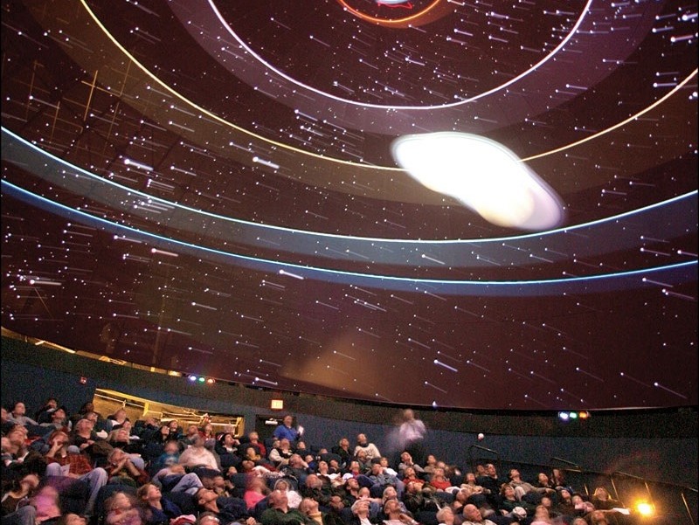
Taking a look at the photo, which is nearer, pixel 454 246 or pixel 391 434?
pixel 391 434

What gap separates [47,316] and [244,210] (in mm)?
5658

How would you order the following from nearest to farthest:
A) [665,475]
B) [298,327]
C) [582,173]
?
[665,475], [582,173], [298,327]

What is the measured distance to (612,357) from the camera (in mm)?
8070

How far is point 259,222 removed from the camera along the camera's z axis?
32.1 feet

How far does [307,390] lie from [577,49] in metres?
4.96

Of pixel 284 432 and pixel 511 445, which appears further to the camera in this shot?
pixel 511 445

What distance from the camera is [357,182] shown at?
8.81 m

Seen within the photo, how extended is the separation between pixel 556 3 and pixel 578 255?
4.11 m

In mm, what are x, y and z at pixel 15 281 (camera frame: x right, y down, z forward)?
(-1988, 114, 3725)

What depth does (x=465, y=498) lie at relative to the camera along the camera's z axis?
225 inches

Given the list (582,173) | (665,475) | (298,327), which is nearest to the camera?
(665,475)

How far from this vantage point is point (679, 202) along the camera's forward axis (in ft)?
24.5

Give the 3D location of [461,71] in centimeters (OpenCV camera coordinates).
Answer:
(118, -201, 658)

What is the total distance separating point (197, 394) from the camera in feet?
18.9

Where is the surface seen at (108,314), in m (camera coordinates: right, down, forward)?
(-2.61, 0.56, 6.78)

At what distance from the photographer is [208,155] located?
27.5ft

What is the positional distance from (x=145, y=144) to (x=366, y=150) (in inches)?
112

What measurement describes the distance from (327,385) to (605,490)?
3399mm

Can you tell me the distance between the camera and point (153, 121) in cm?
762

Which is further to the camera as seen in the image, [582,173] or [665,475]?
[582,173]

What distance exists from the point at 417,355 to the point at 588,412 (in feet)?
8.85

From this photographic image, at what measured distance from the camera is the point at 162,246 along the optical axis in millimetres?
9000
